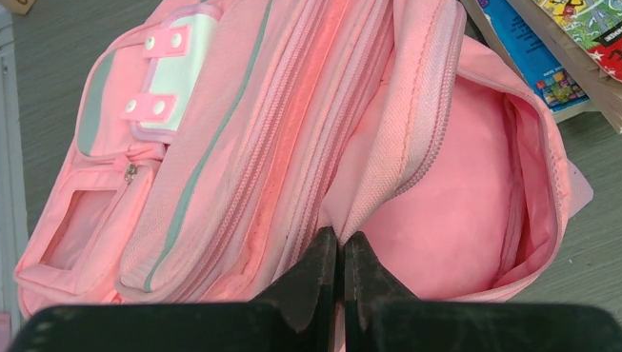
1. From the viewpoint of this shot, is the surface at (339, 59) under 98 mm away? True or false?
False
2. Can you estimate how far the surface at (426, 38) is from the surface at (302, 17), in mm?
63 mm
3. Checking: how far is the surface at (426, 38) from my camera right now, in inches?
6 in
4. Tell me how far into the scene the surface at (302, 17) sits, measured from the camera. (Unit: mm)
183 mm
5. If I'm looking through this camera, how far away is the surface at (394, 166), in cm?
14 cm
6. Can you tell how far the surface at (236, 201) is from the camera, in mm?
168 mm
